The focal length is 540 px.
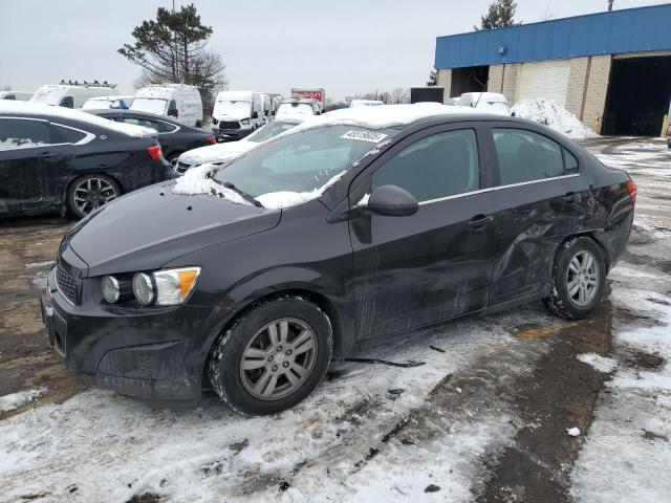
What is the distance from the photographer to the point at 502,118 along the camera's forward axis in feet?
12.5

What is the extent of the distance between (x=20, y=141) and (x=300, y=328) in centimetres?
564

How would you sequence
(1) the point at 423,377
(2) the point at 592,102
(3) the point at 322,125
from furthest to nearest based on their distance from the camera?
1. (2) the point at 592,102
2. (3) the point at 322,125
3. (1) the point at 423,377

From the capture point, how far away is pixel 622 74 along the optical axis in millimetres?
31859

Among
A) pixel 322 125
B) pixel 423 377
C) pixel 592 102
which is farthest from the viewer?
pixel 592 102

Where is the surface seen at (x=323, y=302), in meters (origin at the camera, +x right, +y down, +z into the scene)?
(-0.07, 0.28, 2.91)

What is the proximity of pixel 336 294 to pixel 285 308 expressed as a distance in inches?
12.5

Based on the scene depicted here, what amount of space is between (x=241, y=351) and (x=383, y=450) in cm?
84

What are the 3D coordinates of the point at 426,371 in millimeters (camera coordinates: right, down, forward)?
(570, 754, 3369)

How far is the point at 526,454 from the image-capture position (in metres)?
2.62

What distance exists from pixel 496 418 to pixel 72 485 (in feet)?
6.89

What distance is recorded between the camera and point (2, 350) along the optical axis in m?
3.53

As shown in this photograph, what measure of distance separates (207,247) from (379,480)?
4.41 feet

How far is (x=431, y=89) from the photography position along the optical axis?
26.9 m

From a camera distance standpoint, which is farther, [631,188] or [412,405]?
[631,188]

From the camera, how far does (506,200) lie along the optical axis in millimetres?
3604

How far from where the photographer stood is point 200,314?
99.8 inches

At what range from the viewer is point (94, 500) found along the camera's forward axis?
2.25 meters

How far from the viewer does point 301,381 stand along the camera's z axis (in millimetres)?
2900

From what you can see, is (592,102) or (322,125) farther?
(592,102)

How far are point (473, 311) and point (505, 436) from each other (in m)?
1.00

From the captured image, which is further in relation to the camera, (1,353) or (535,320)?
(535,320)

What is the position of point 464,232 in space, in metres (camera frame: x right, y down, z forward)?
(0.81, -0.12, 3.37)
